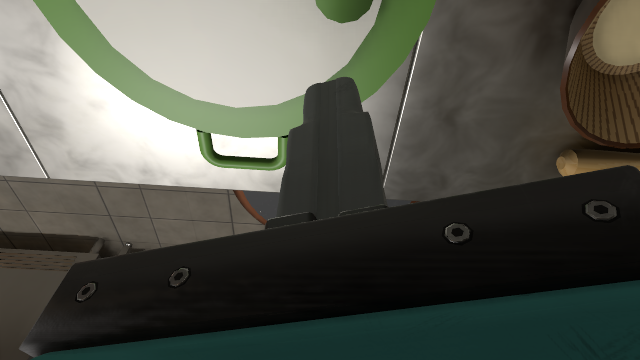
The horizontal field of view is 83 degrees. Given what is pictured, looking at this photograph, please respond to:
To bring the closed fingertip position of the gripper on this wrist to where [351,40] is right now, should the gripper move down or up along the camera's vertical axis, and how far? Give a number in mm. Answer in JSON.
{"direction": "up", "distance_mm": 48}

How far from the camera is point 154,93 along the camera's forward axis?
243 millimetres

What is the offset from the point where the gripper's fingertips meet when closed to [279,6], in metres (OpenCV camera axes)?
(-0.028, -0.061, 0.047)

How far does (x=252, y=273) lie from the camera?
0.211 ft

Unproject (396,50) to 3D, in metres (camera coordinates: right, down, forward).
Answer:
(0.046, -0.079, 0.221)

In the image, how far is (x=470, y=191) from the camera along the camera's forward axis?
0.495 m

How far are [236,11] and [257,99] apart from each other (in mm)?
54

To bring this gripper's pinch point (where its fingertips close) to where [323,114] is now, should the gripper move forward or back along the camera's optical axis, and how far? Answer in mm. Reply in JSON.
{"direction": "back", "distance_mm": 25}

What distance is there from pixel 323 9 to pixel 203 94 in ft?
0.358

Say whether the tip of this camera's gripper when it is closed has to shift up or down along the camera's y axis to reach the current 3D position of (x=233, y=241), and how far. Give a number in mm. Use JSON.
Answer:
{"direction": "down", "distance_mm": 44}

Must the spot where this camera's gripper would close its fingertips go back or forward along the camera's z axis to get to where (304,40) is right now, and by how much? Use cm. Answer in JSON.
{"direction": "forward", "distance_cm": 5.9}

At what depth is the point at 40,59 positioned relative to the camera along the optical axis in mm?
381

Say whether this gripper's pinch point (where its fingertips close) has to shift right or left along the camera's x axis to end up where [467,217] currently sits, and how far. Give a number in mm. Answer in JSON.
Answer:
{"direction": "right", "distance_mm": 18}

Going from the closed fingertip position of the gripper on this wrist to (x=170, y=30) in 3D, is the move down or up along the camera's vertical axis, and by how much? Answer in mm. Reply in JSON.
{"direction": "up", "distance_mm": 52}

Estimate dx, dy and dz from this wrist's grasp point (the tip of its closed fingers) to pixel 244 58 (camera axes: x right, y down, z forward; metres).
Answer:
(-0.051, -0.040, 0.066)

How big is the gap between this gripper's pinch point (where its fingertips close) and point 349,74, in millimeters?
91

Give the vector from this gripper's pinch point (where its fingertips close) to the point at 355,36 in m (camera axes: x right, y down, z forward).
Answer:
(0.014, -0.049, 0.057)

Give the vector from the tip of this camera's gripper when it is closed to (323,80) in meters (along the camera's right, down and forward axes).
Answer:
(-0.004, -0.029, 0.075)

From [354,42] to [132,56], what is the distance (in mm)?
131

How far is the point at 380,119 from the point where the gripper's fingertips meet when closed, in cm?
28.3
